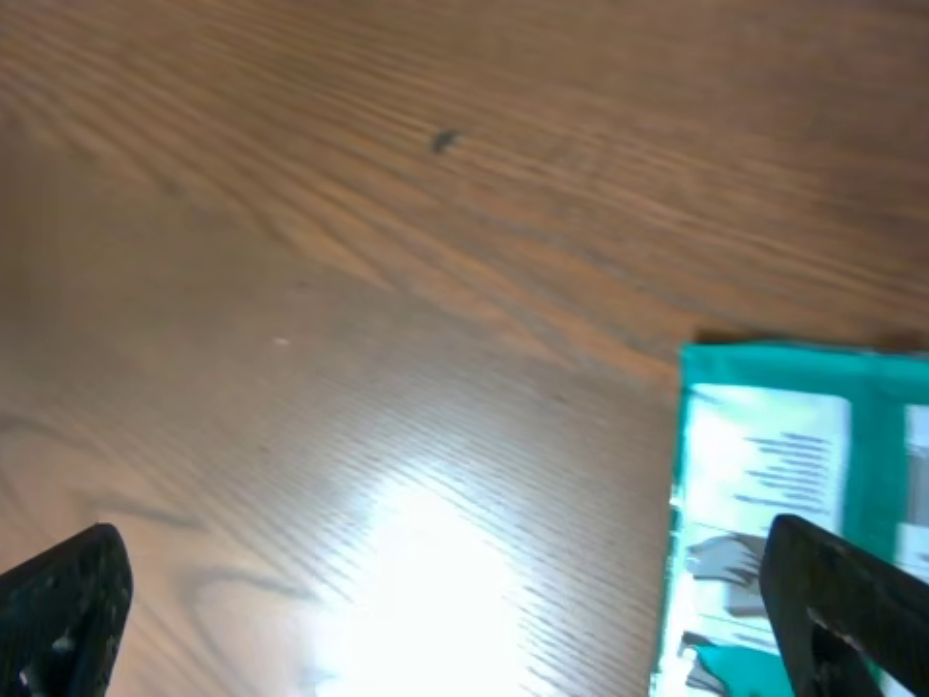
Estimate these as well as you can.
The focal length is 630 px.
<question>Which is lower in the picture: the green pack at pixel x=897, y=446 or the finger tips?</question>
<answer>the finger tips</answer>
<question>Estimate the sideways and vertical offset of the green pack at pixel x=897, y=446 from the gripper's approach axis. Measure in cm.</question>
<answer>right by 18.1, then down by 6.6</answer>
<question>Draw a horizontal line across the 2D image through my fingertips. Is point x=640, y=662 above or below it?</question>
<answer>below</answer>
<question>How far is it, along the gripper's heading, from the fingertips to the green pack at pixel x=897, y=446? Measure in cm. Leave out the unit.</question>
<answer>13.6</answer>
